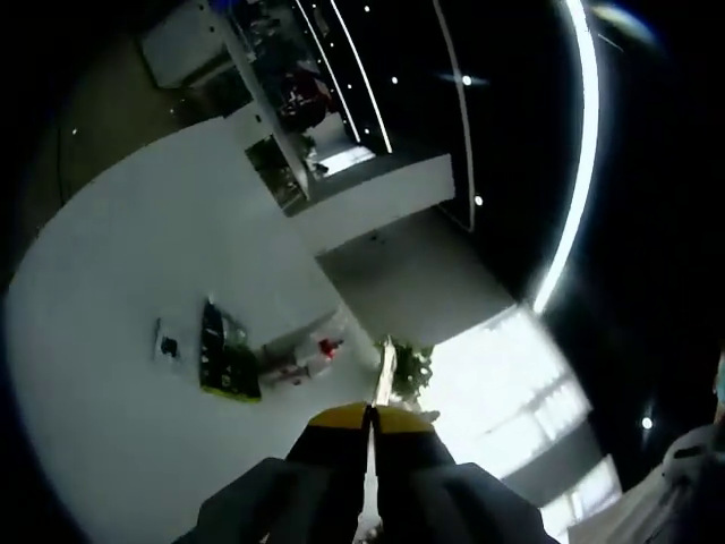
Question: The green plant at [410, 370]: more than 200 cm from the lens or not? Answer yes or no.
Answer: No

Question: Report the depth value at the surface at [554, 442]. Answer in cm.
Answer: 167.1 cm

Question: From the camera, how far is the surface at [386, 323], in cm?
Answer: 291.7 cm

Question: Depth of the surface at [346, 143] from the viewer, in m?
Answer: 5.487 m

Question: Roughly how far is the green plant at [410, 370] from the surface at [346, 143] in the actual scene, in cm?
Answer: 627.5 cm

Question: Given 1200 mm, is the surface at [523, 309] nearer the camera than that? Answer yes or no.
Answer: No

